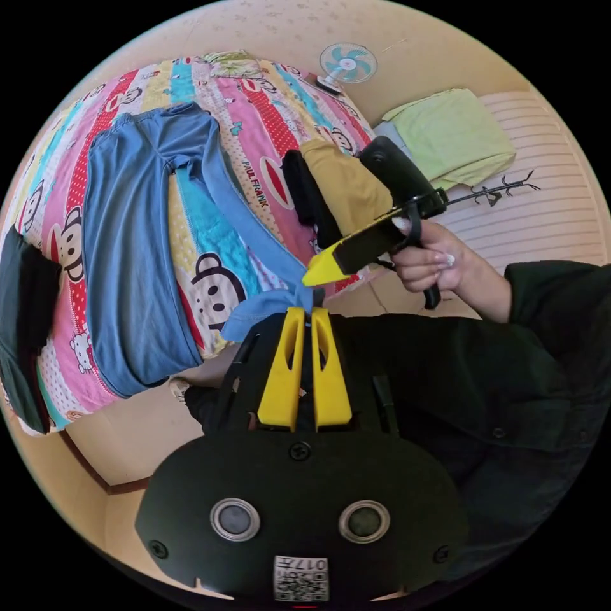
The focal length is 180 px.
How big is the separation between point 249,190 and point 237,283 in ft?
1.005

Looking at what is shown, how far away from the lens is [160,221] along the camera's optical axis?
12.38 inches

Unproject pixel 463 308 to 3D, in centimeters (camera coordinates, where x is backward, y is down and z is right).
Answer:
(-178.1, -4.3, 198.8)

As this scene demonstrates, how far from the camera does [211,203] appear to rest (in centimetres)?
40.1

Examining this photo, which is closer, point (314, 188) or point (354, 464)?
point (354, 464)

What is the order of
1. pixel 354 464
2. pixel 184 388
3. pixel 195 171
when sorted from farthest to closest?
pixel 184 388 → pixel 195 171 → pixel 354 464

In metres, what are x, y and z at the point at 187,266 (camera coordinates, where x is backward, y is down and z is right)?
(-0.367, -0.109, -0.289)

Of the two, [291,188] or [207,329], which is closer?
[207,329]

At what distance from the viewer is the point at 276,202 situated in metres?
0.508

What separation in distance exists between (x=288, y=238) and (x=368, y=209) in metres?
0.261

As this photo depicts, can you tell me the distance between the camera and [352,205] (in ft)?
1.494

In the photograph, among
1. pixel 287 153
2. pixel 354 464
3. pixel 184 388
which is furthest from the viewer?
pixel 184 388

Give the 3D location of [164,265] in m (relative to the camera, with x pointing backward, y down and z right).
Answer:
(-0.327, -0.107, -0.329)

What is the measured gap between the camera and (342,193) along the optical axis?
44.5 cm

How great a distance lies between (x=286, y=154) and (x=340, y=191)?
0.809 ft

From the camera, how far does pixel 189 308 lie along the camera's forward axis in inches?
14.44

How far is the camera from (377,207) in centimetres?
48.4

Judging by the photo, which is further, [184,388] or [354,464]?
[184,388]

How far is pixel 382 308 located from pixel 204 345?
72.13 inches

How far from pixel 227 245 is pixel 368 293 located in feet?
5.178

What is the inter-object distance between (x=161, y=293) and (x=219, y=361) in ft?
2.574

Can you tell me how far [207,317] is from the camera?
1.268 feet

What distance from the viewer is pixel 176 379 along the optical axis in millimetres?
837
